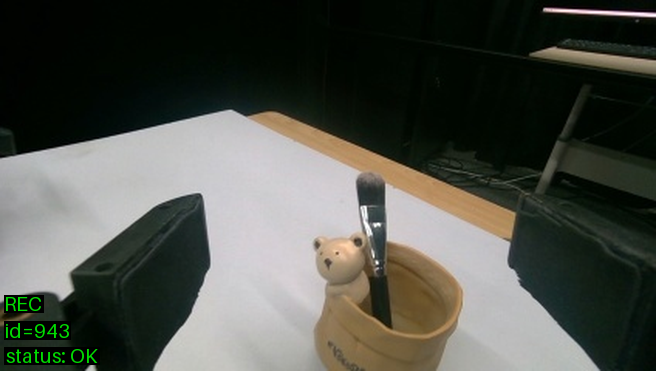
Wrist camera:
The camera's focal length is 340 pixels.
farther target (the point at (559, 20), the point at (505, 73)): The point at (505, 73).
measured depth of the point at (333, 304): 0.19 m.
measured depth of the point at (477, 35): 1.79 m.
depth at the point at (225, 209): 0.38 m.
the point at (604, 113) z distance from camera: 1.39 m.
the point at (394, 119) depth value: 1.59 m.
